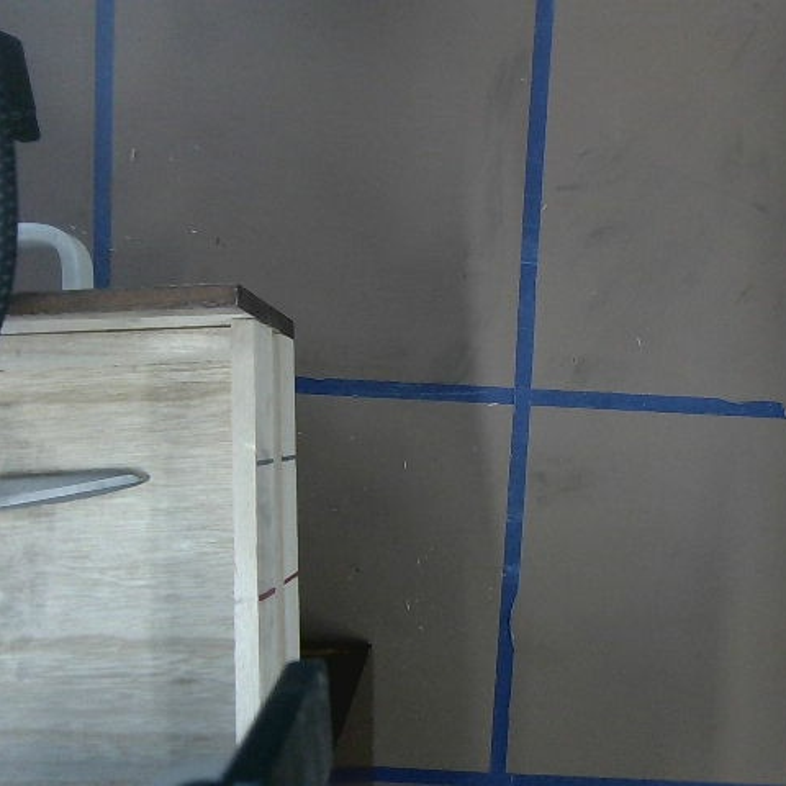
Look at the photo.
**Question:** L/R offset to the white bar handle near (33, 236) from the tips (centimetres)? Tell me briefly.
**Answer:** 20.1 cm left, approximately.

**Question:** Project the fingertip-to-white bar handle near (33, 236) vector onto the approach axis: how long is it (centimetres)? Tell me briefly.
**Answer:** 15.6 cm forward.

